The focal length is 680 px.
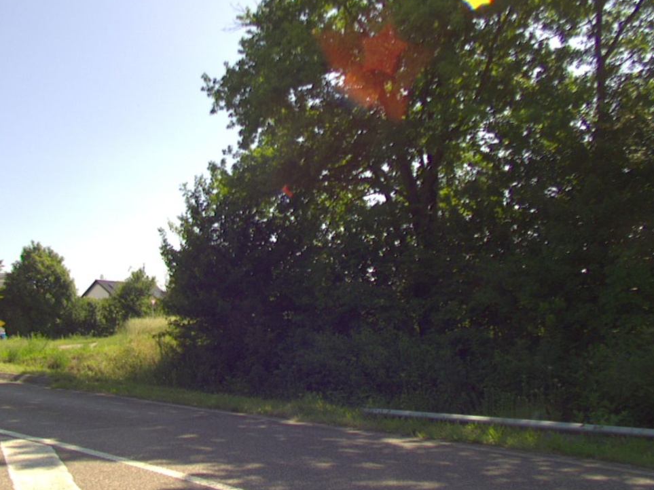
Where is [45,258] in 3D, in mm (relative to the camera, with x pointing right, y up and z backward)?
(-26130, -1069, -60006)

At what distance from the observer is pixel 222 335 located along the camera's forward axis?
55.5ft

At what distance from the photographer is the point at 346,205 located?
1908 cm

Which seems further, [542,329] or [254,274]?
[254,274]

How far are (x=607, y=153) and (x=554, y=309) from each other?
304 cm

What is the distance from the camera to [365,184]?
19528 millimetres

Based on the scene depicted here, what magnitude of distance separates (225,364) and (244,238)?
3.39m

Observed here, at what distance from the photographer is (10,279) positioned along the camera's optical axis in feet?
189

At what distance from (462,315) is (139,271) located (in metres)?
57.2

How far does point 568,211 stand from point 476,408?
5594 millimetres

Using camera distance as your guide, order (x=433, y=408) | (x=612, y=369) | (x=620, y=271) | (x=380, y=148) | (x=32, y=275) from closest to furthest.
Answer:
1. (x=612, y=369)
2. (x=433, y=408)
3. (x=620, y=271)
4. (x=380, y=148)
5. (x=32, y=275)

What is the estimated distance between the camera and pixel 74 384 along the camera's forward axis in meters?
12.9

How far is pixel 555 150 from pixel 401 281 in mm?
4134

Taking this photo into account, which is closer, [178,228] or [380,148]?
[380,148]

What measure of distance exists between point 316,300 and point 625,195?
6.65 m

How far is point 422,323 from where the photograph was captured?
1640cm

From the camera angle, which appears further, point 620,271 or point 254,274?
point 254,274

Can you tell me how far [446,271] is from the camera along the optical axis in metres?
14.8

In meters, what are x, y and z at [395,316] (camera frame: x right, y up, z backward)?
(1.41, -1.50, -14.89)

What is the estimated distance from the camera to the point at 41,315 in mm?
58957

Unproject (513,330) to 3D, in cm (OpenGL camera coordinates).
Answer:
(366, -169, -1443)

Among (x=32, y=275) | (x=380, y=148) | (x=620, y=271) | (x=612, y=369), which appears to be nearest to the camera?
(x=612, y=369)

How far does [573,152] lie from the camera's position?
14.0 m
